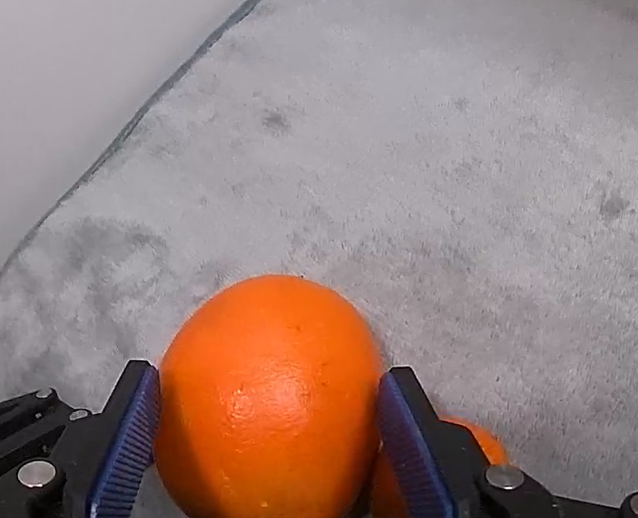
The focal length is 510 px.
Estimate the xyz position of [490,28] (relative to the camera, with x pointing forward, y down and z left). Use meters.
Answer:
(0.194, -0.096, -0.075)

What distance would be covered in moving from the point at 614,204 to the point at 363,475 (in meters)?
0.11

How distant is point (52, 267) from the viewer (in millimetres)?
244

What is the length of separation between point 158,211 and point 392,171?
0.11 m

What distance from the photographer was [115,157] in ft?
0.87

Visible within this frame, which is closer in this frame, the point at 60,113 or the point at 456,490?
the point at 456,490

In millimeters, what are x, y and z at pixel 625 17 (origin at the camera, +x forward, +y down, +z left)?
(168, -97, -131)

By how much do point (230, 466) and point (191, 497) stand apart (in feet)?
0.05

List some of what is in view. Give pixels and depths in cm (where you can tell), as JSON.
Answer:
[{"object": "smaller orange", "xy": [480, 441]}, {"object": "big orange", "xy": [268, 412], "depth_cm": 11.2}, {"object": "grey plush blanket", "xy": [551, 187], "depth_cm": 15.7}]

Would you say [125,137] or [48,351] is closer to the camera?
[48,351]

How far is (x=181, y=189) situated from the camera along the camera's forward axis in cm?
22.9

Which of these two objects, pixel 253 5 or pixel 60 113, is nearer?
pixel 60 113

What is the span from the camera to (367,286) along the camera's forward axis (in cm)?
17.1

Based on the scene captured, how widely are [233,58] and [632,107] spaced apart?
0.20 m

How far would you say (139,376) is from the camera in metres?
0.11

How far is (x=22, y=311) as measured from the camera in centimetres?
23.9

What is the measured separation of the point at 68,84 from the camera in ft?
0.80

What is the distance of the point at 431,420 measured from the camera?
0.10 metres
